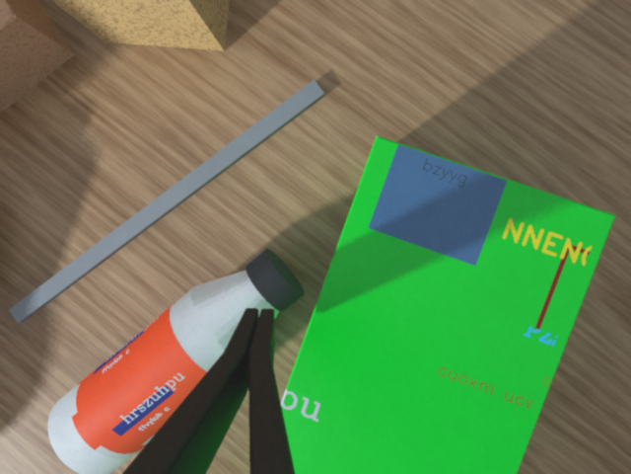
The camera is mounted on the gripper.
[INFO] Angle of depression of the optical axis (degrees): 85
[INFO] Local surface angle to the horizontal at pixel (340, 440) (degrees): 0
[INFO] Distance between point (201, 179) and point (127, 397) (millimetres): 115
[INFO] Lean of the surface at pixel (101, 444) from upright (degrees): 69
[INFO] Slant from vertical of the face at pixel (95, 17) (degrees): 0
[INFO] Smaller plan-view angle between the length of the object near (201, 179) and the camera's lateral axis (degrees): 36
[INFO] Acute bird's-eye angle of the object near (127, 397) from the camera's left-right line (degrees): 39
